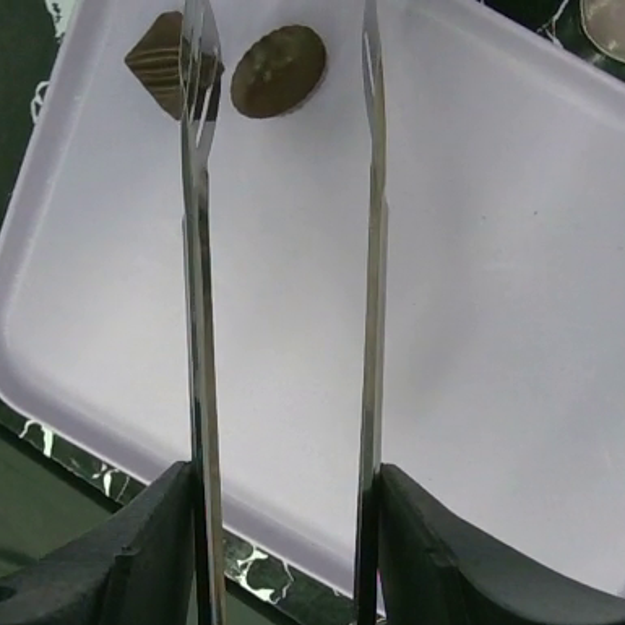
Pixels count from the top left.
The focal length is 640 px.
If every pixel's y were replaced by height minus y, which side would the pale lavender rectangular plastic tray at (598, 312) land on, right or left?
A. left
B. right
B.

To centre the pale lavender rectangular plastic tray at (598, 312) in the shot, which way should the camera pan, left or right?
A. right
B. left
A.

